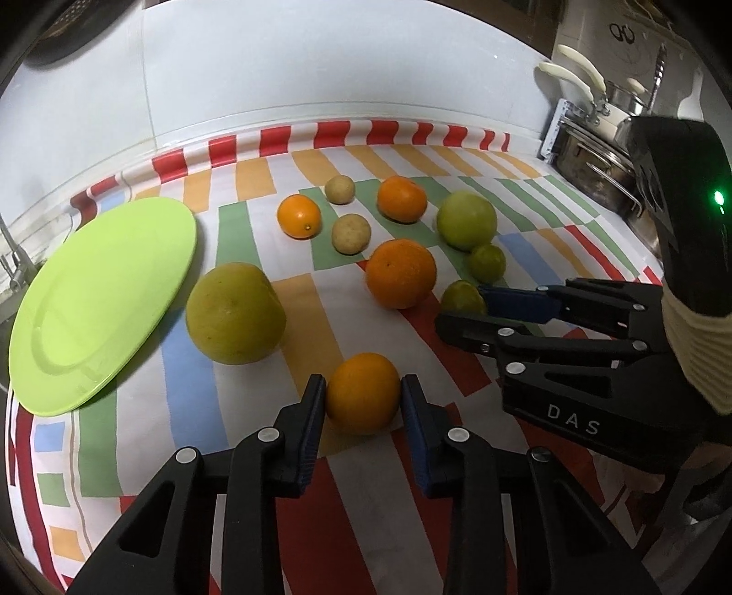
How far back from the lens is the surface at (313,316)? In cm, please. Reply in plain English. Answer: About 16.1 cm.
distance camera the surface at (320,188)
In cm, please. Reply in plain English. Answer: I'd say 25.4 cm.
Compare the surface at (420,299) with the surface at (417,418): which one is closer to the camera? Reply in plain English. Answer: Looks like the surface at (417,418).
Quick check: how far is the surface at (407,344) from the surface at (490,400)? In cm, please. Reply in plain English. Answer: 5.7 cm or so.
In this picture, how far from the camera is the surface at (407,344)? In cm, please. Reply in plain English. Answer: Around 15.5 cm.
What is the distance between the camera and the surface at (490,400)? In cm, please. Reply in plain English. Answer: The surface at (490,400) sits about 13.7 cm away.
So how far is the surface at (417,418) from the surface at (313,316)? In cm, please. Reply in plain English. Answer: 9.3 cm
